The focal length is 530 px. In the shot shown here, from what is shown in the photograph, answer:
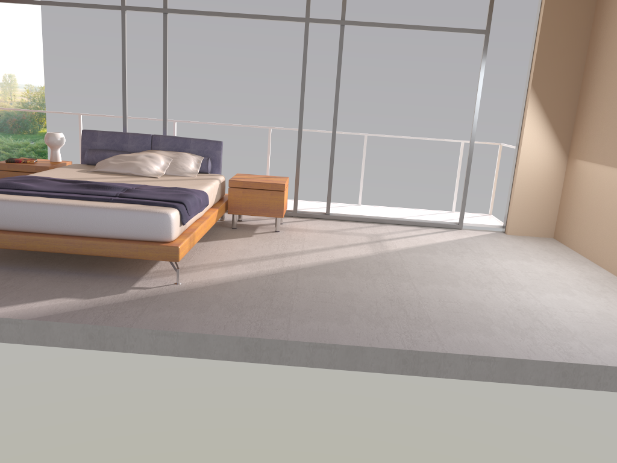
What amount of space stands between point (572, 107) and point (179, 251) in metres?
4.98

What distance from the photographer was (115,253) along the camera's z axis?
164 inches

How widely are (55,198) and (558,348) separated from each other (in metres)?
3.92

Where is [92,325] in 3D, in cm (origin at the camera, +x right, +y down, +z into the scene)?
(-137, 60, 339)

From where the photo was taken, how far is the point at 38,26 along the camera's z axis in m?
23.1

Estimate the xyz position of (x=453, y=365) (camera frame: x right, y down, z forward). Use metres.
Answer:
(0.91, 0.84, 3.36)

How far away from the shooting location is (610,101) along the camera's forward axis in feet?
18.5

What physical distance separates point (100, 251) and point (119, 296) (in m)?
0.50

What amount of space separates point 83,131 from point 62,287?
2.99 meters

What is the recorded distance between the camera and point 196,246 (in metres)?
5.29

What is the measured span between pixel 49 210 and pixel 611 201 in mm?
5272

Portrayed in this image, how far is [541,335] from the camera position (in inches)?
146

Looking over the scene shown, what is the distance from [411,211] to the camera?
24.3ft

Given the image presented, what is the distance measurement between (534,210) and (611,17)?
227 centimetres

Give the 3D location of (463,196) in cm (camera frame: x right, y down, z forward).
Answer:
(196, -44, 677)

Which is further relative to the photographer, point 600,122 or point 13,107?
point 13,107

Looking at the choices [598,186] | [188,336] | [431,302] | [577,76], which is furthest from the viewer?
[577,76]

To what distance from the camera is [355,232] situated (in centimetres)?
632

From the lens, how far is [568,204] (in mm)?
6404

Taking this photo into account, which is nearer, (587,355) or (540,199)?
(587,355)

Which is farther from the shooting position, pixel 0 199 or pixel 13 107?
pixel 13 107

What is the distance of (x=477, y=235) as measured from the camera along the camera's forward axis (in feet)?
21.7

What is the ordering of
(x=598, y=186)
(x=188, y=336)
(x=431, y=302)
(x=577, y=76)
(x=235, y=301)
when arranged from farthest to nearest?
(x=577, y=76), (x=598, y=186), (x=431, y=302), (x=235, y=301), (x=188, y=336)
